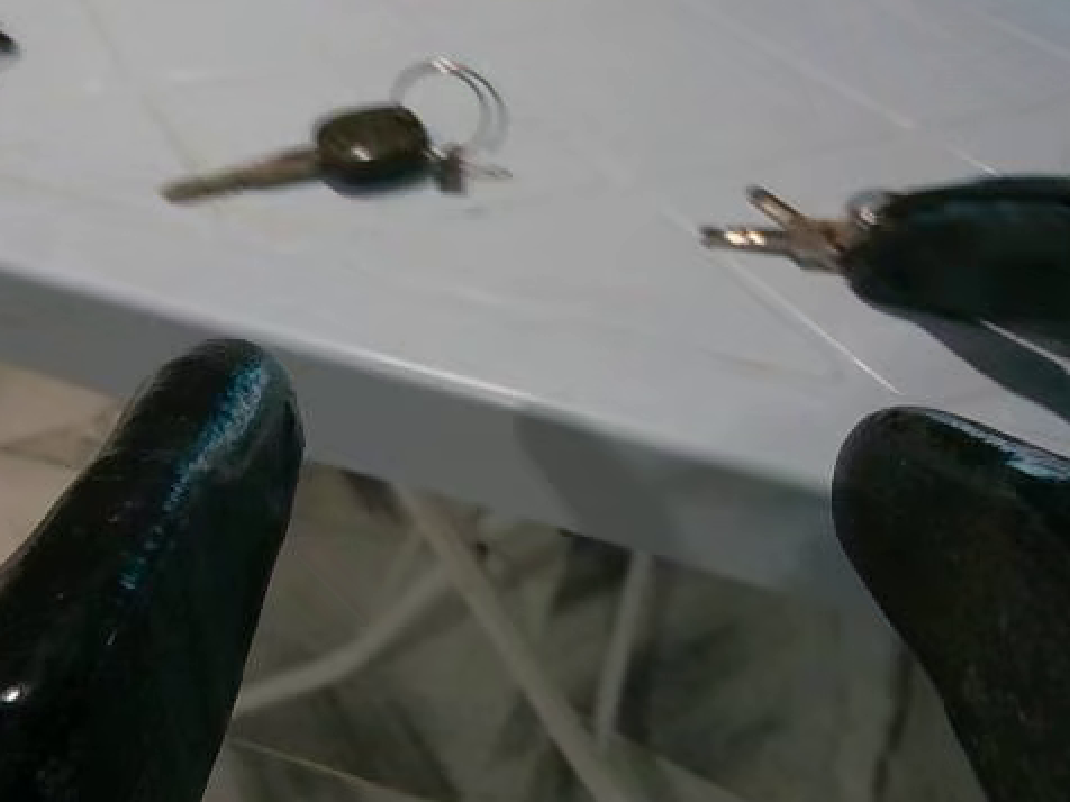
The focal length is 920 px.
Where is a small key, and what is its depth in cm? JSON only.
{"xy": [365, 149], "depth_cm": 26.3}
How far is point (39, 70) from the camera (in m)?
0.312
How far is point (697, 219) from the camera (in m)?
0.262
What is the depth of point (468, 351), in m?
0.219
